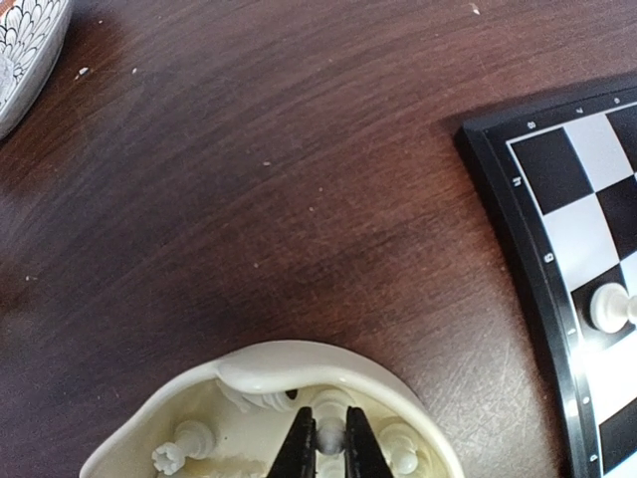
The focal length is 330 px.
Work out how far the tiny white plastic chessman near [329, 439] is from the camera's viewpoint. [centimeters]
The tiny white plastic chessman near [329, 439] sits 8.5 cm from the camera.
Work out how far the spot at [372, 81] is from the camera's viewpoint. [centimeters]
The spot at [372, 81] sits 14.2 cm from the camera.
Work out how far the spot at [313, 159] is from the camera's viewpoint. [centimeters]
The spot at [313, 159] sits 14.0 cm from the camera.
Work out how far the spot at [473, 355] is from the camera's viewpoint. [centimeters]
The spot at [473, 355] sits 12.3 cm from the camera.
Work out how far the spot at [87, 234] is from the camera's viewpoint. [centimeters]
The spot at [87, 234] sits 14.8 cm from the camera.
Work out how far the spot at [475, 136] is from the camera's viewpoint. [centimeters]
The spot at [475, 136] sits 11.8 cm from the camera.
